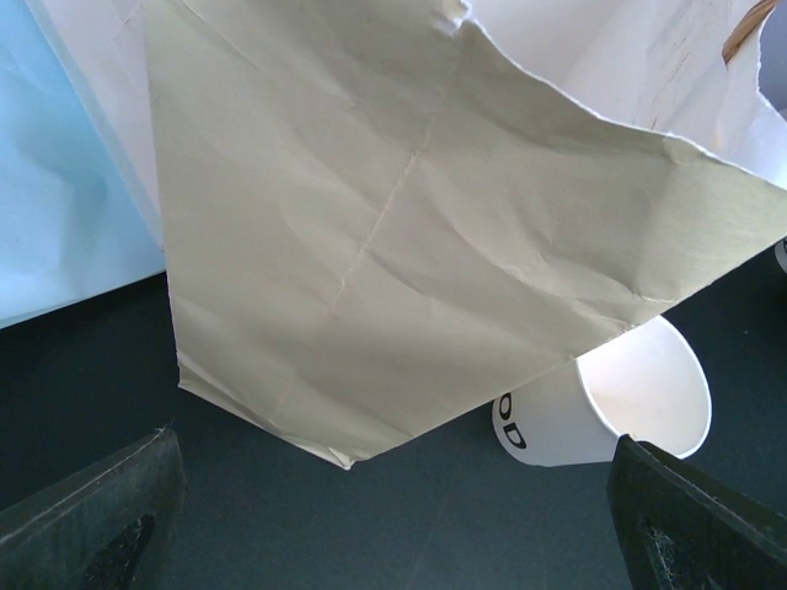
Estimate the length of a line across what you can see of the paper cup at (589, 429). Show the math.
Actual size ≈ 11.8 cm
Opposite edges: (526, 462), (702, 371)
Apparent size = √((702 - 526)² + (462 - 371)²) = 198 px
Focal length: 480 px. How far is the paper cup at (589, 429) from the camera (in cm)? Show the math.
Distance from the camera = focal length · actual size / apparent size = 480 · 11.8 / 198 = 28.6 cm
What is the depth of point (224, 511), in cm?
25.7
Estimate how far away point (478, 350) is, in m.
0.129
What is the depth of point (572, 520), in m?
0.324
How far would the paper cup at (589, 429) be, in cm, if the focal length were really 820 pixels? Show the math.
Distance from the camera = focal length · actual size / apparent size = 820 · 11.8 / 198 = 48.9 cm
